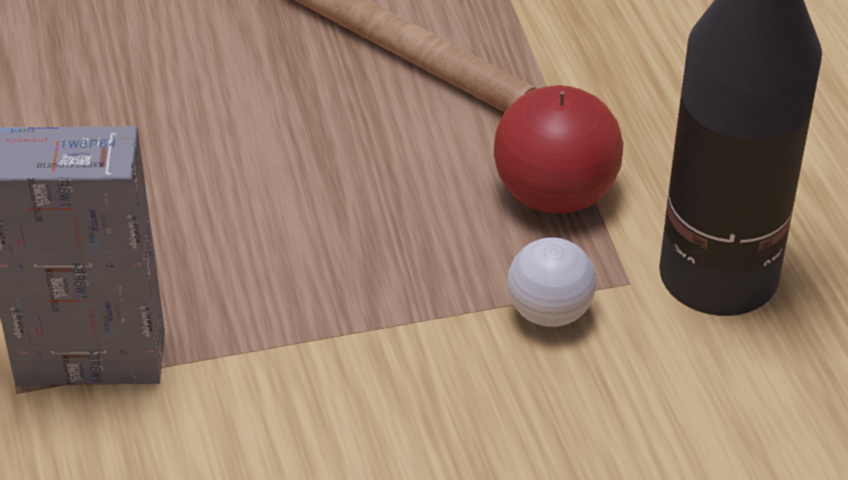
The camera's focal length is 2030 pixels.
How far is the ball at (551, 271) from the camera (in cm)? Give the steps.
True size: about 5.3 cm
Opposite edges: (551, 238), (551, 326)
Size in pixels = 326 - 238 = 88 px
Distance from the camera = focal length * true size / size in pixels = 2030 * 5.3 / 88 = 122.3 cm
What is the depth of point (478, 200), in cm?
132.5
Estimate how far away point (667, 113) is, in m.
1.384
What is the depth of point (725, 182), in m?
1.175
